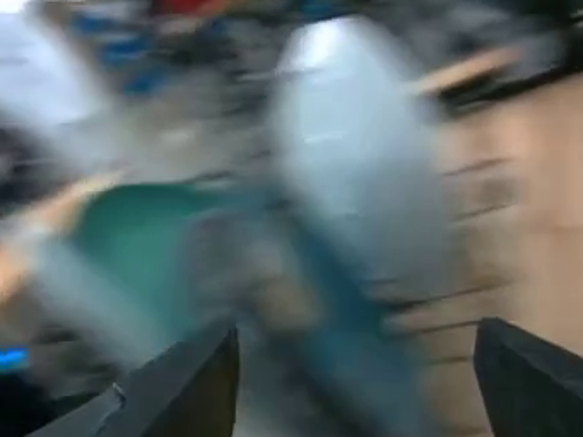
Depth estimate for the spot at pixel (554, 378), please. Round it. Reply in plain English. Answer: I'd say 3 inches.
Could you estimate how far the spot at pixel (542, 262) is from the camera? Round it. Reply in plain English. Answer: That's 18 inches.
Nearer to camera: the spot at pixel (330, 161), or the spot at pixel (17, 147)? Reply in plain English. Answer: The spot at pixel (330, 161) is in front.
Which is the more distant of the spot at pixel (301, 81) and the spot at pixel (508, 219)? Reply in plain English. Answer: The spot at pixel (508, 219) lies farther out.
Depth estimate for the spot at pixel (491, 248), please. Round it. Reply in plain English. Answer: Around 20 inches.
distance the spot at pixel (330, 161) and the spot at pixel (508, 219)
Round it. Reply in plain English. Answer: It comes to 8 inches.
